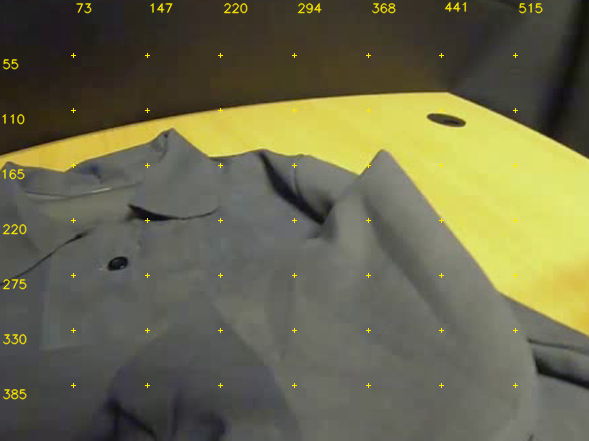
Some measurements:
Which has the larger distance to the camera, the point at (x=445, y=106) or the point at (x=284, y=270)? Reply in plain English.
Of the point at (x=445, y=106) and the point at (x=284, y=270), the more distant from the viewpoint is the point at (x=445, y=106).
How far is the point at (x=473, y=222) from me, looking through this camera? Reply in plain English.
The distance between the lens and the point at (x=473, y=222) is 30.8 cm.
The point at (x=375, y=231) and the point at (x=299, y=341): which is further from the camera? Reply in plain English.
From the camera's viewpoint, the farther of the point at (x=375, y=231) and the point at (x=299, y=341) is the point at (x=375, y=231).
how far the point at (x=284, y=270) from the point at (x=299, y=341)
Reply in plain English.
The point at (x=284, y=270) and the point at (x=299, y=341) sit about 5.6 cm from each other.
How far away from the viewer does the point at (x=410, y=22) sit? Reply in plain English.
The camera sees the point at (x=410, y=22) at a depth of 52.8 cm.
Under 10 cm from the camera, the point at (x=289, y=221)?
Nope.
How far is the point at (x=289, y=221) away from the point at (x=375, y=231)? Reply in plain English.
The point at (x=375, y=231) lies at a distance from the point at (x=289, y=221) of about 6.9 cm.
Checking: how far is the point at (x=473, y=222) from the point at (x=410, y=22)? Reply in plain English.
Measured point to point, the point at (x=473, y=222) and the point at (x=410, y=22) are 38.8 cm apart.
